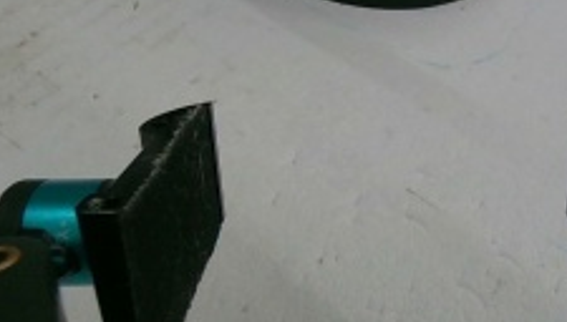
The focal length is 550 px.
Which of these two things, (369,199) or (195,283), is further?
(369,199)

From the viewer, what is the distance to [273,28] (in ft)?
0.82

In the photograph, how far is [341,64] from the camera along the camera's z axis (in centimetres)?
23.6

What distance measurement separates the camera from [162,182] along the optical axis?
88 mm

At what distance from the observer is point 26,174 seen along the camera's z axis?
0.20 m

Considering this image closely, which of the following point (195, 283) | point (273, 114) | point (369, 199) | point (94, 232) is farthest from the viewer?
point (273, 114)

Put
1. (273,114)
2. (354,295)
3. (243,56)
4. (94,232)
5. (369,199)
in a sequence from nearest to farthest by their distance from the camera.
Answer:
(94,232) → (354,295) → (369,199) → (273,114) → (243,56)

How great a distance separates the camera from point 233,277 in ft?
0.56

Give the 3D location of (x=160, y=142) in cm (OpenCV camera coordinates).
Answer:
(-2.0, -0.3, 9.5)

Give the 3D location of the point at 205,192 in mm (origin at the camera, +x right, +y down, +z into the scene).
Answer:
(-15, 6, 108)

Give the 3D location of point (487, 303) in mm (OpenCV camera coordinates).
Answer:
(64, 45, 165)

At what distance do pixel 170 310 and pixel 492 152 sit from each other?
154 mm

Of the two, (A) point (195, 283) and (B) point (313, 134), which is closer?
(A) point (195, 283)

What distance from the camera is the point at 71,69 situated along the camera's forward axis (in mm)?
232

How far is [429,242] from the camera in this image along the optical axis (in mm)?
179

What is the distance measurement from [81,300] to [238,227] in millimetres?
50

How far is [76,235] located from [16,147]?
139 millimetres

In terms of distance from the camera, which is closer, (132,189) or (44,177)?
(132,189)

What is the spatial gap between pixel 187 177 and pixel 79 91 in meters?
0.14

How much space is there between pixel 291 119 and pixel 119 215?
0.14m

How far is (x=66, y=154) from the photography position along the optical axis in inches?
8.02

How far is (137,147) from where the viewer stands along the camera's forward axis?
206 mm

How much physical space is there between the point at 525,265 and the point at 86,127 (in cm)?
16.4
